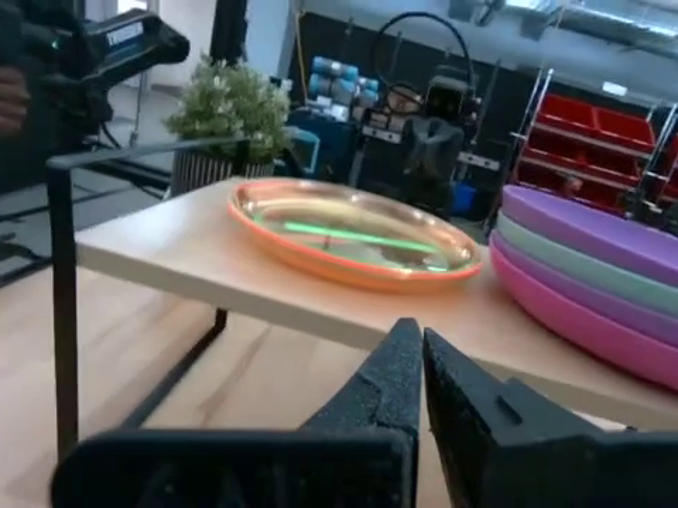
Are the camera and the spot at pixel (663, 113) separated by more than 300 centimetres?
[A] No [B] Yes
[B] Yes
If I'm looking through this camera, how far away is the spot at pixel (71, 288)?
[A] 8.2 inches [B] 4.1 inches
[A] 8.2 inches
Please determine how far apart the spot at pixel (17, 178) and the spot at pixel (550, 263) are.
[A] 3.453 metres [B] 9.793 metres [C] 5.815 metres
[A] 3.453 metres
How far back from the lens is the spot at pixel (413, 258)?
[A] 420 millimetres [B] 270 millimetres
[B] 270 millimetres
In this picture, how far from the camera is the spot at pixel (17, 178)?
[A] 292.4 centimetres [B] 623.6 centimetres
[A] 292.4 centimetres
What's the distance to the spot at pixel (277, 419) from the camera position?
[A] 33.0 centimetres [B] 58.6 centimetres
[A] 33.0 centimetres
